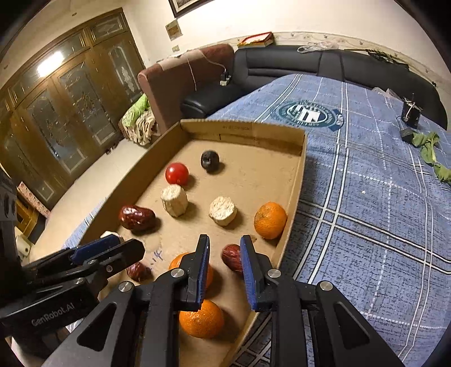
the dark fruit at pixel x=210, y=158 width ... 1 inch
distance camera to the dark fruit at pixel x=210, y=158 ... 8 inches
